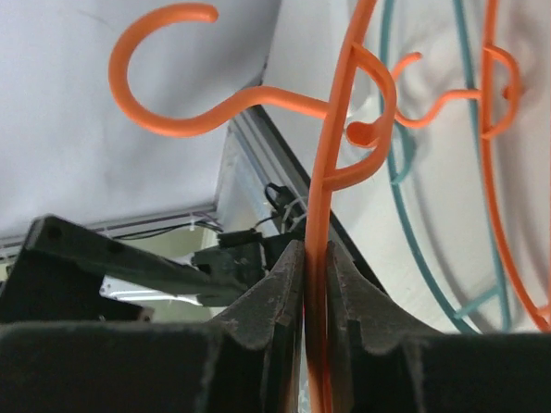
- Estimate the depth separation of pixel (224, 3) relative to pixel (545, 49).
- 33.7 cm behind.
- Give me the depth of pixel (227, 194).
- Pixel (227, 194) sits about 79.5 cm away.
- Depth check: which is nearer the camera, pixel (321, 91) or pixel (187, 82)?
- Pixel (321, 91), it seems.
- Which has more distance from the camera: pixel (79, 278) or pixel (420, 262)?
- I'd go with pixel (420, 262).
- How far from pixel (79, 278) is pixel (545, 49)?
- I get 32.4 cm.
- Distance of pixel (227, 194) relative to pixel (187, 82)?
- They're about 23.3 cm apart.
